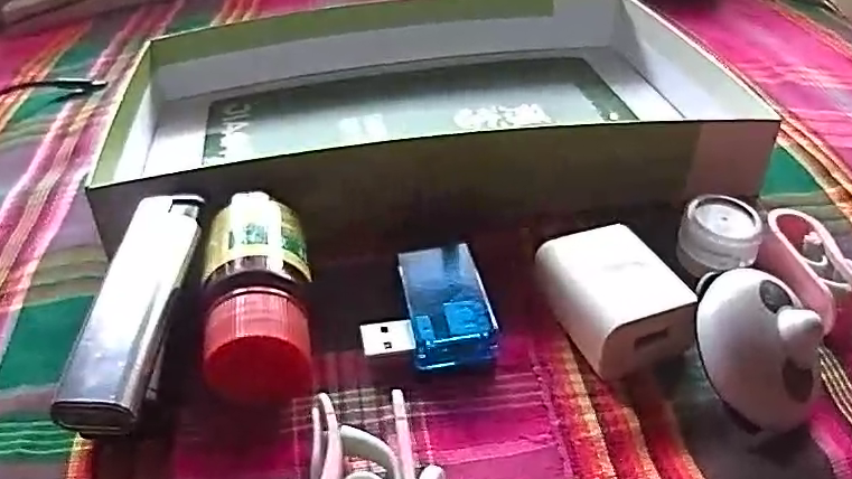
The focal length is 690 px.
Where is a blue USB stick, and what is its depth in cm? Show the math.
Location: (448, 316)
Endpoints: (407, 314), (489, 302)
Size in pixels = √((489 − 407)² + (314 − 302)²) = 83 px
True size ≈ 2.2 cm
Depth = focal length × true size / size in pixels = 690 × 2.2 / 83 = 18.3 cm
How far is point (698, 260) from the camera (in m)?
0.212
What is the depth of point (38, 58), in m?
0.371
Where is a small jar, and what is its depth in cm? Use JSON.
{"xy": [722, 232], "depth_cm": 20.6}
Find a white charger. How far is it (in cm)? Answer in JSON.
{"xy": [616, 293], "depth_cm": 17.9}
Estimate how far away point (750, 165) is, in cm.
24.2
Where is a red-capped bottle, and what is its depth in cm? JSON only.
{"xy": [258, 299], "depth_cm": 16.2}
